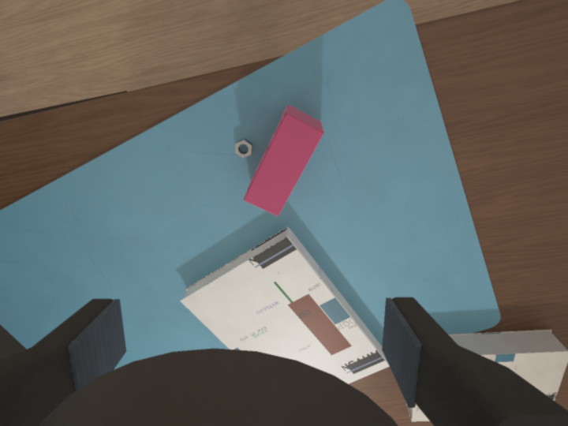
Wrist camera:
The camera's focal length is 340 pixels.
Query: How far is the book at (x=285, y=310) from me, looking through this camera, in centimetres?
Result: ~40.4 cm
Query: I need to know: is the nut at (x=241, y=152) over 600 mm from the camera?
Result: no
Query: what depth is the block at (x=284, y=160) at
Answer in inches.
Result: ~11.6 in
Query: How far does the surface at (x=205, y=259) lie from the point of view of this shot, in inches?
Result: ~16.0 in
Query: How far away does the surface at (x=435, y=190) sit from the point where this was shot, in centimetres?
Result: ~35.6 cm
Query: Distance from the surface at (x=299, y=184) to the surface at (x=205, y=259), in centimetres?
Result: ~14.8 cm
